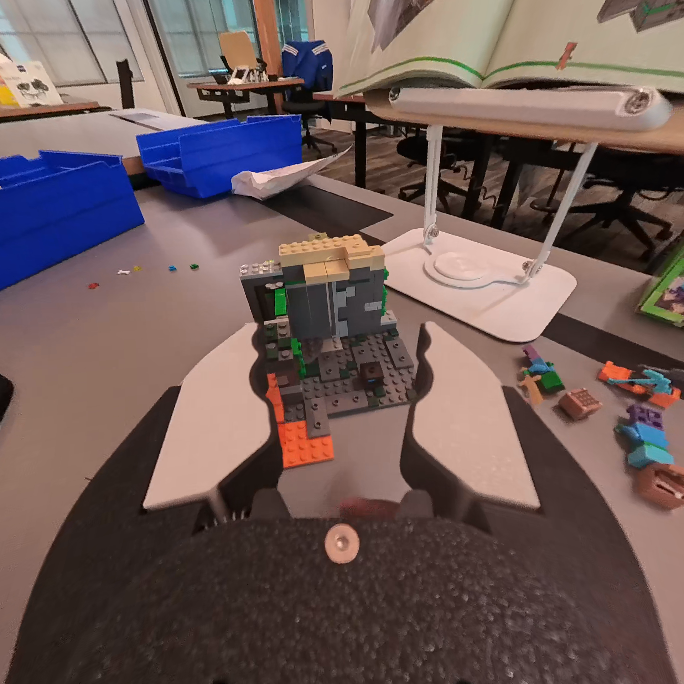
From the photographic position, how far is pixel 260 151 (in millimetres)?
598

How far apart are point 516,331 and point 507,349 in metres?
0.026

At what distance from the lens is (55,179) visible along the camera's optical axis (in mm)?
383

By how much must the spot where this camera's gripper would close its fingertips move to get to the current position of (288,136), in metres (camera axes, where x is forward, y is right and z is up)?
(0.481, -0.116, 0.439)

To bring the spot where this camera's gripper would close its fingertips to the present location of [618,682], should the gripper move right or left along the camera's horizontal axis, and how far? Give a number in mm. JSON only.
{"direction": "right", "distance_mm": 35}

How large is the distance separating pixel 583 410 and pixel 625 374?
0.220 ft

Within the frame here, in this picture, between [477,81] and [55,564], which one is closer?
[55,564]

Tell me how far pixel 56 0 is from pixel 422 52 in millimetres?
8778

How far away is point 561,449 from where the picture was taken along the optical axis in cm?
7.0

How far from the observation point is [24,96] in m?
1.928

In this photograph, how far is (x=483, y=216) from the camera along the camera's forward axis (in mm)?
2166

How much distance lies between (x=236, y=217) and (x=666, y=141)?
0.534 m

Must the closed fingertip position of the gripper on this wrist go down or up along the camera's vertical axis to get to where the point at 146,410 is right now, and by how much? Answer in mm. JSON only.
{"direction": "down", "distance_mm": 64}

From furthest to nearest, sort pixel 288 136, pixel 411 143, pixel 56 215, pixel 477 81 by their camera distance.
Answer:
pixel 411 143
pixel 288 136
pixel 56 215
pixel 477 81

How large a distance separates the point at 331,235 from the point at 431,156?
0.593 ft

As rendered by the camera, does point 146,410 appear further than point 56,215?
No

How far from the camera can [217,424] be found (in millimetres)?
76

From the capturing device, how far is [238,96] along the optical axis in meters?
2.782

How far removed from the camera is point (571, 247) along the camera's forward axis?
1766 mm

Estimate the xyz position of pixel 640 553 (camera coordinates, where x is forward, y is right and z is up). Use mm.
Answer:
(154, 160, -114)

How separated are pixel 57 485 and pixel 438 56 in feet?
1.375

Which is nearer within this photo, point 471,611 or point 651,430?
point 471,611

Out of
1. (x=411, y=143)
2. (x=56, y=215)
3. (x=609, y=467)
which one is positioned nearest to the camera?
(x=609, y=467)

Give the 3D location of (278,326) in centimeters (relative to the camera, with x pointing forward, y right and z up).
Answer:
(18.6, -4.1, 1.0)

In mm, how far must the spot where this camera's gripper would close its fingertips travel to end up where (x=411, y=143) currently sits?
2397

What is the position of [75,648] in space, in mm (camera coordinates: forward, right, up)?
(42, -39, -44)

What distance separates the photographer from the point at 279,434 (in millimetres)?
209
